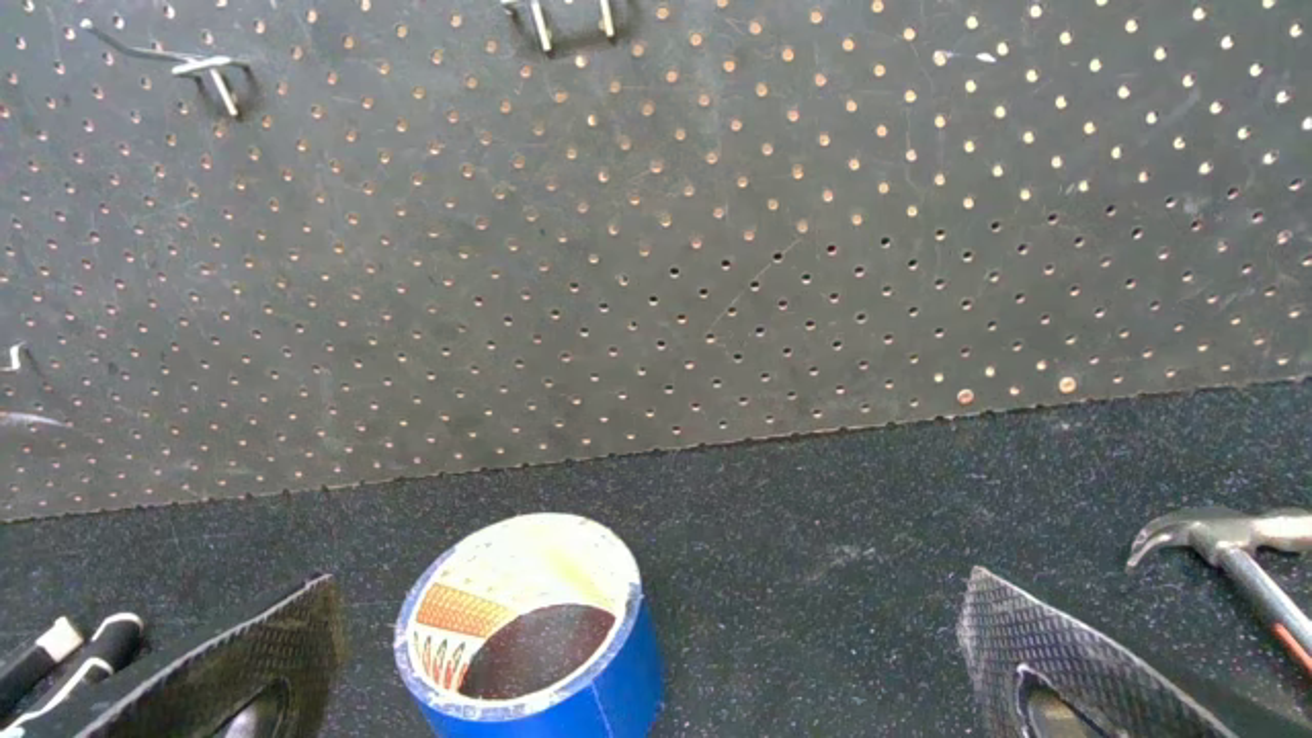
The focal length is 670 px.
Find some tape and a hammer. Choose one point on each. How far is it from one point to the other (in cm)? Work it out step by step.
Tape: at (525, 652), depth ≈ 27.4 cm
Hammer: at (1226, 534), depth ≈ 25.5 cm
Difference in the image plane ≈ 27.7 cm
Depth difference = 27.4 - 25.5 = 1.9 cm
Total distance = √(difference in the image plane² + depth difference²) = √(27.7² + 1.9²) = 27.8 cm
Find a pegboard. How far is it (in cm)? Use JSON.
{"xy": [775, 218], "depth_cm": 31.5}
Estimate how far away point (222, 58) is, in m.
0.303
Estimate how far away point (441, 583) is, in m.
0.253
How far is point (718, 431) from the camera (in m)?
0.370
